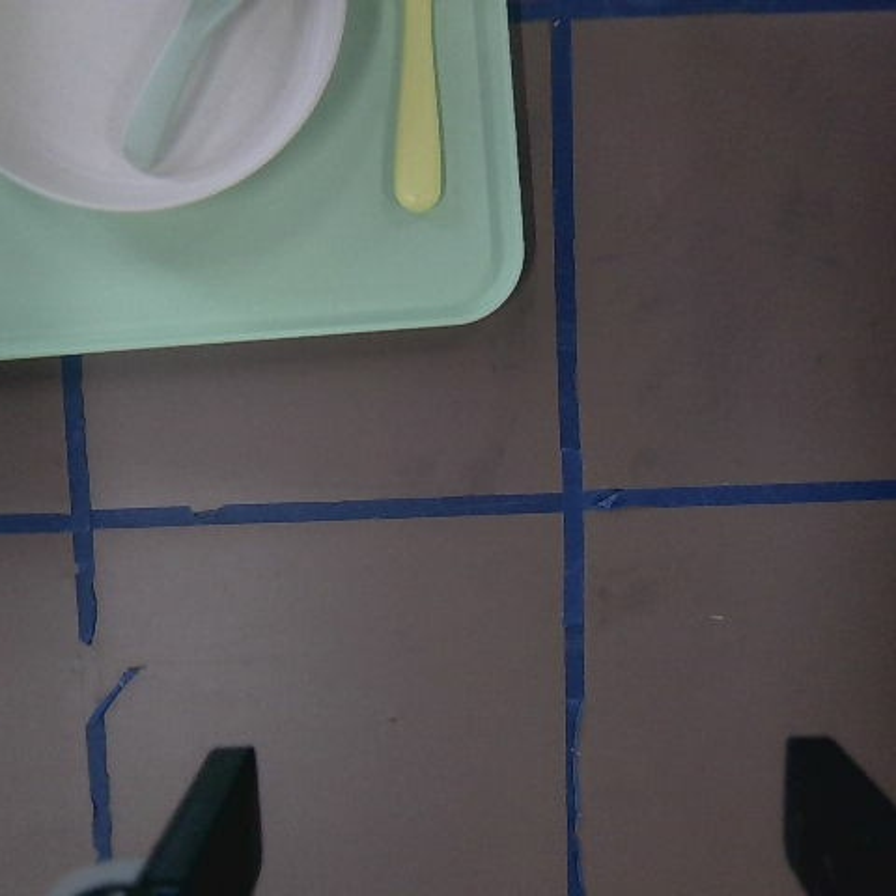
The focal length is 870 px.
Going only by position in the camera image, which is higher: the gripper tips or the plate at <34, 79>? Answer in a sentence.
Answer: The plate at <34, 79> is higher in the camera image.
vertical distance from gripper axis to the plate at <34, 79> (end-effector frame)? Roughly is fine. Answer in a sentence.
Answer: Measured in the wrist cam image, the plate at <34, 79>'s vertical distance from the end effector's aim line is 205 mm up.
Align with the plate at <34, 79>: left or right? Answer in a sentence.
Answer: To center on the plate at <34, 79>, the arm must translate left.
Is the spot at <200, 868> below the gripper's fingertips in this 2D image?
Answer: Yes.
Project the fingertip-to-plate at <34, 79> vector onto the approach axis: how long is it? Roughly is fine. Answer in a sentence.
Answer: Projected onto the approach axis, the distance from the fingertips to the plate at <34, 79> comes to 263 mm.
